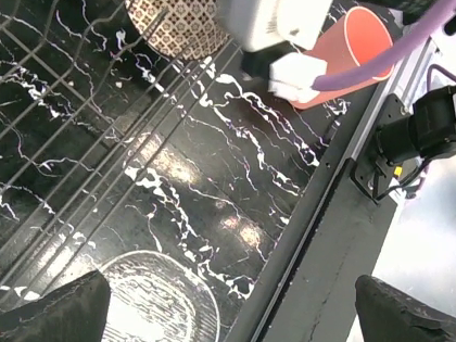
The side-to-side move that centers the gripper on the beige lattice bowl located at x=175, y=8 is 65 mm left.
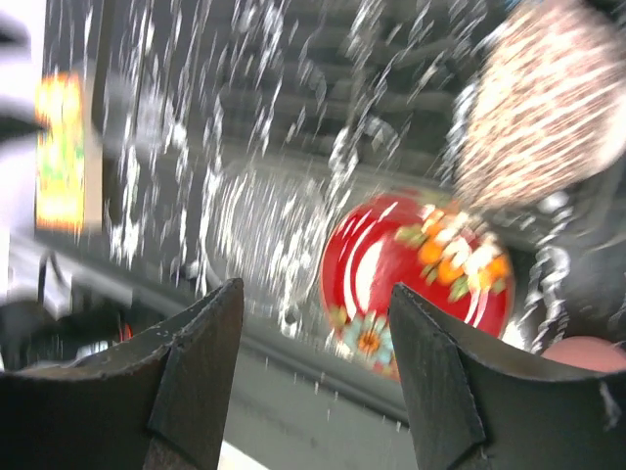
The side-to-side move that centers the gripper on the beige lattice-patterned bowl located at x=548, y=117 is 148 mm right.
